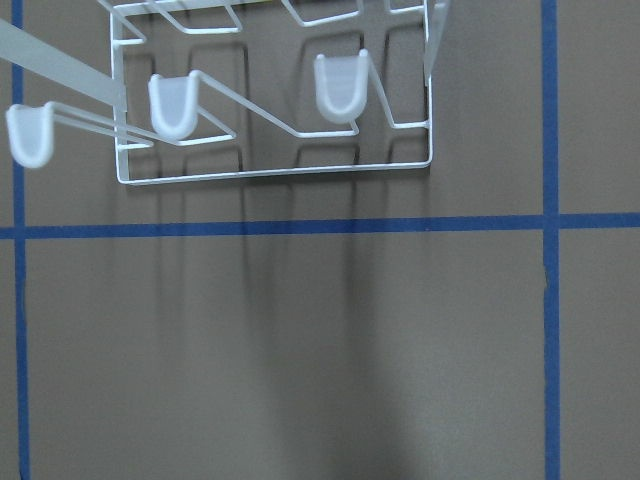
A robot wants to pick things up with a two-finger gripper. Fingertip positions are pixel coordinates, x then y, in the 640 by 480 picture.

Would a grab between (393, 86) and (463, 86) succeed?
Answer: Yes

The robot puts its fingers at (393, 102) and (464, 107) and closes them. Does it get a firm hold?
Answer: Yes

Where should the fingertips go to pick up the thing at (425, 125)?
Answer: [[408, 93], [447, 93]]

